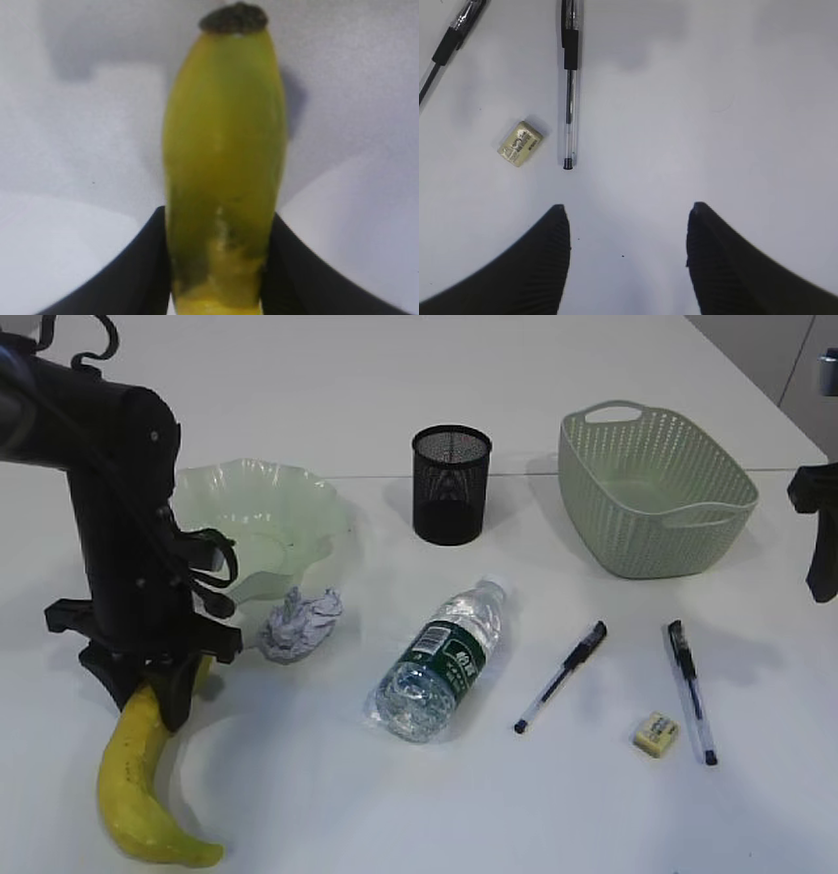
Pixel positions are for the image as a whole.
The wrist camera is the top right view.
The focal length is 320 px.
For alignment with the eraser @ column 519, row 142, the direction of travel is left.
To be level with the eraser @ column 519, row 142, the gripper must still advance 5.6 in.
